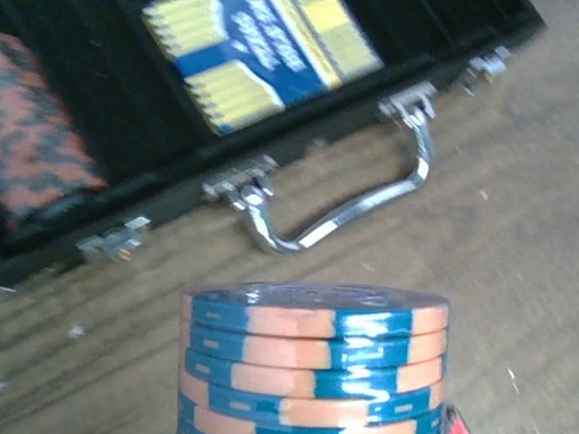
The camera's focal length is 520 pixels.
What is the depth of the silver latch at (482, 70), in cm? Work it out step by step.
Real size ≈ 3.0 cm
Endpoints: (462, 83), (510, 54)
Size in pixels = √((510 - 462)² + (83 - 54)²) = 56 px
Depth = focal length · real size / size in pixels = 520 · 3.0 / 56 = 27.9 cm
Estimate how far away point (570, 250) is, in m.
0.287
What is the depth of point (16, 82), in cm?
18.4
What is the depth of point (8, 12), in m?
0.215
